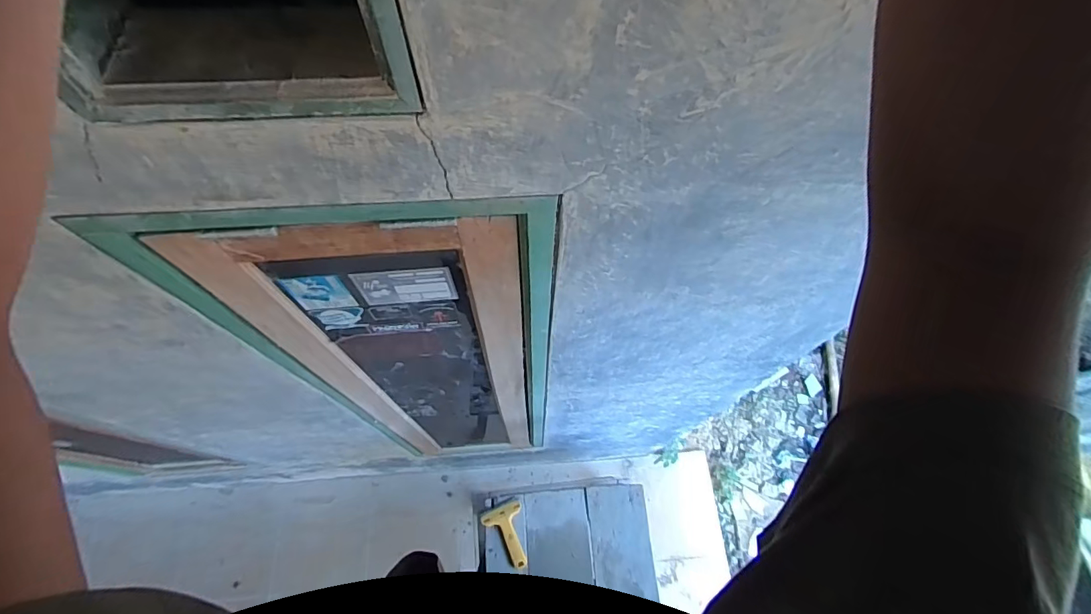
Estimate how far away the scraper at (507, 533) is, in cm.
110.8
